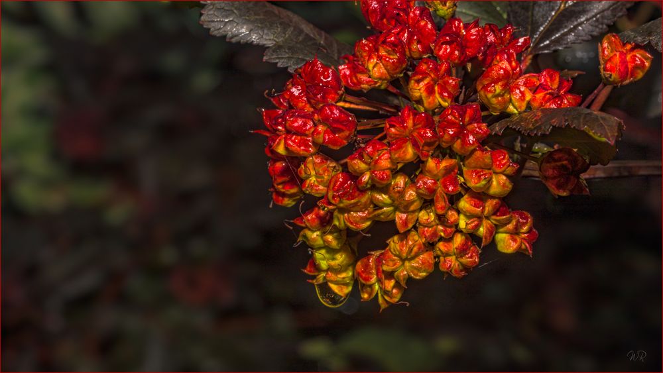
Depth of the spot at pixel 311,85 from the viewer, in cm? 16.4 centimetres.
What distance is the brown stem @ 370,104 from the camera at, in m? 0.172 metres.
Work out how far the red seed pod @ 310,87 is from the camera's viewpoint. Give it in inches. 6.4 inches.
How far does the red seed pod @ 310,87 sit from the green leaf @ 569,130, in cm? 3.9 centimetres.
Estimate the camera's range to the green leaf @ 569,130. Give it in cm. 15.0 centimetres.
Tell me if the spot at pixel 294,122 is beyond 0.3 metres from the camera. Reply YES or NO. NO.
